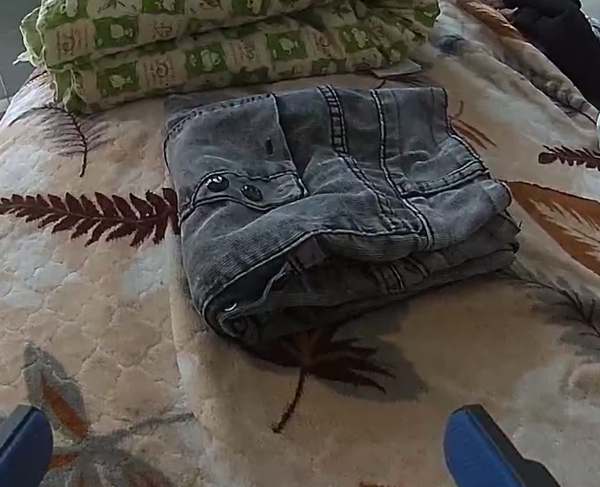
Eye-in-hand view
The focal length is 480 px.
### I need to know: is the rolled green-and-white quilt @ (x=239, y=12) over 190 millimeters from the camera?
Yep

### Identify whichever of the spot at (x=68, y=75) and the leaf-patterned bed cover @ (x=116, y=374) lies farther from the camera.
I think the spot at (x=68, y=75).

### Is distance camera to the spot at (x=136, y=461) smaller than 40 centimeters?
Yep

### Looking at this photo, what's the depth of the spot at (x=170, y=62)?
Looks like 46.4 centimeters.

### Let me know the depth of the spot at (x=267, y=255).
About 23.5 centimeters.

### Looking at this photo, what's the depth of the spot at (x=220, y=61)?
Close to 48.1 centimeters.

